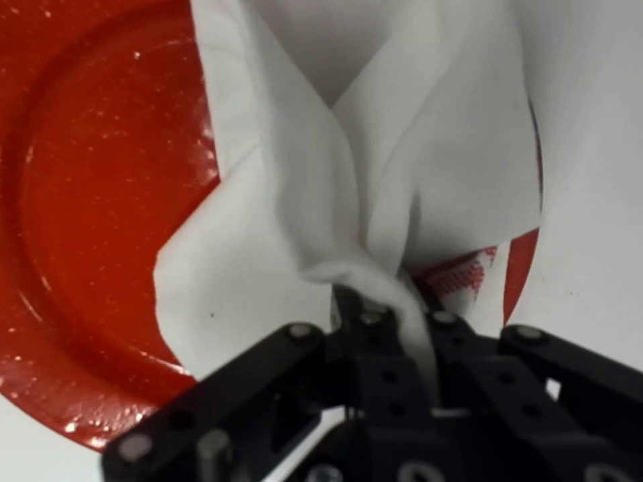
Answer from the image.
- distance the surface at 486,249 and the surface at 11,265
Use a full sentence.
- The segment joining the surface at 486,249 and the surface at 11,265 has a length of 19.1 cm.
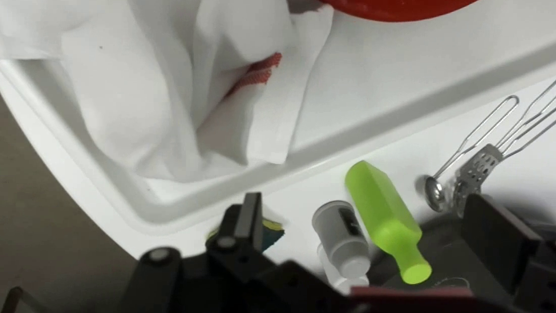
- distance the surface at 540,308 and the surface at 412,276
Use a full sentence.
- The segment joining the surface at 540,308 and the surface at 412,276 has a length of 19.2 cm.
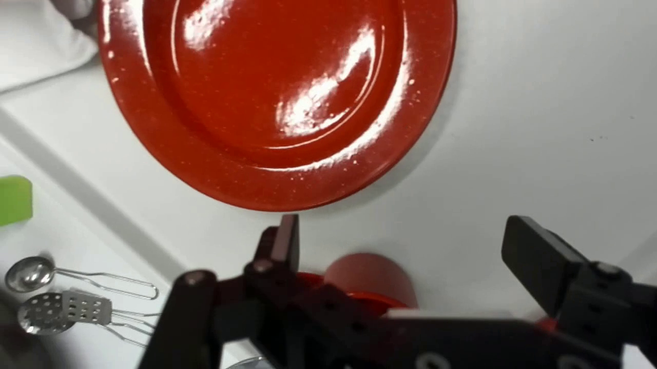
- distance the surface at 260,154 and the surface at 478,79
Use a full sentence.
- The segment joining the surface at 260,154 and the surface at 478,79 has a length of 17.2 cm.
